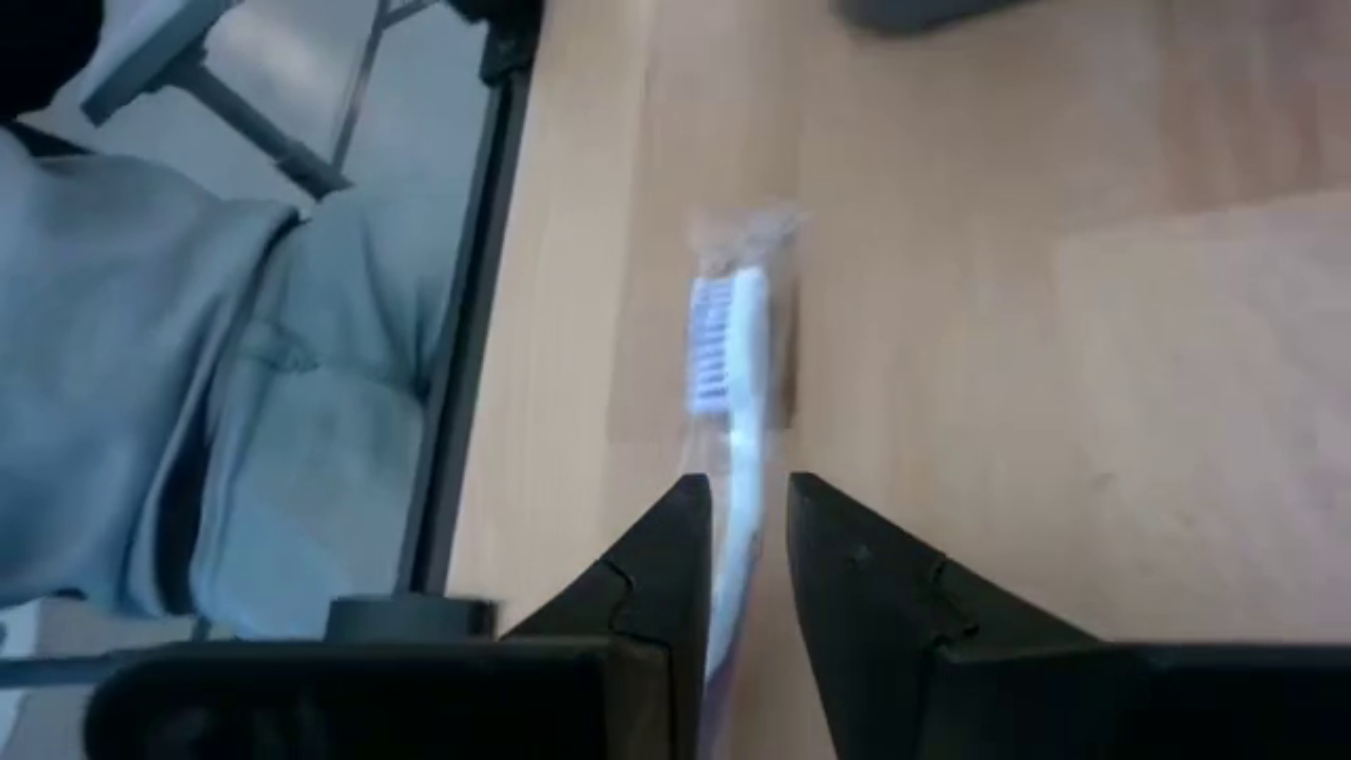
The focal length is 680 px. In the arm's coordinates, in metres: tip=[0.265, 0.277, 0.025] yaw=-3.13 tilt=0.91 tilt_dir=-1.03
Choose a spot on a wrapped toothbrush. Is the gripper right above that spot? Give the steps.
Wrapped toothbrush: pixel (727, 423)
Where the gripper would land: (807, 523)
Offset right in the image ≈ -0.016 m
Offset up in the image ≈ 0.022 m
Image right, in the arm's axes = (cos(yaw), sin(yaw)) = (cos(-3.13), sin(-3.13)) = (-1.000, -0.012)
Image up, in the arm's axes = (-sin(yaw), cos(yaw)) = (0.012, -1.000)
Move = offset right × image right + offset up × image up = -0.016 × (-1.000, -0.012) + 0.022 × (0.012, -1.000) = (0.016, -0.022) m
Goal = tip + move = (0.265, 0.277) + (0.016, -0.022) = (0.281, 0.255) m
Length of the move = √(0.016² + (-0.022)²) = 0.027 m
Lined up (within 0.02 m)? 0.027 ≥ 0.02, so no
